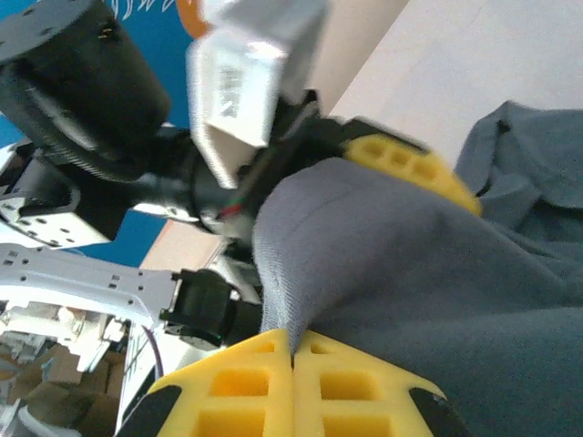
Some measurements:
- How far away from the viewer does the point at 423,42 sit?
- The point at 423,42 sits about 49.6 centimetres away.
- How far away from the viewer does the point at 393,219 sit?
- The point at 393,219 sits about 11.3 centimetres away.
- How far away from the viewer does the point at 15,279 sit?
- The point at 15,279 sits about 36.6 centimetres away.
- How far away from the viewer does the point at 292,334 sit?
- The point at 292,334 sits about 8.3 centimetres away.
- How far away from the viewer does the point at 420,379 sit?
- The point at 420,379 sits about 6.6 centimetres away.
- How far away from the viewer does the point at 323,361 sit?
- The point at 323,361 sits about 7.2 centimetres away.
